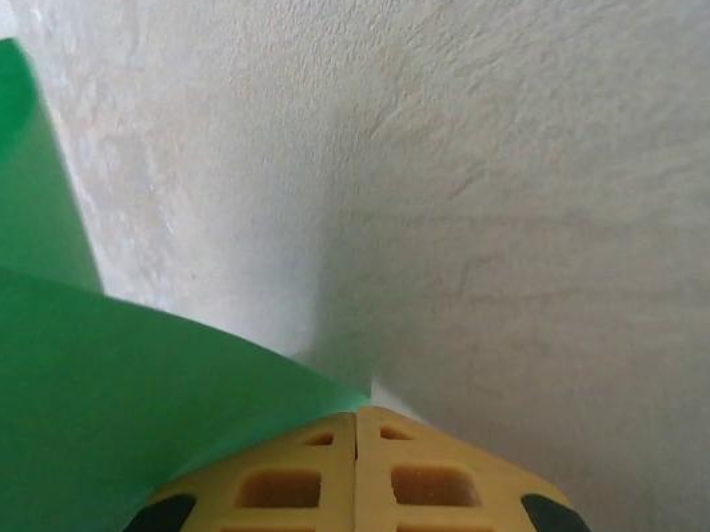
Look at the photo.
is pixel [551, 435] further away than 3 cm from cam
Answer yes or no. Yes
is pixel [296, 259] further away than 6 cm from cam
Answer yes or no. Yes
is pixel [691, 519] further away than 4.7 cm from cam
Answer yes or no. Yes
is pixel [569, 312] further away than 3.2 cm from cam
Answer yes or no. Yes
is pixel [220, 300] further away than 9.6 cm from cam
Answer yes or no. Yes
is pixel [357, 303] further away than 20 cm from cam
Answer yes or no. No
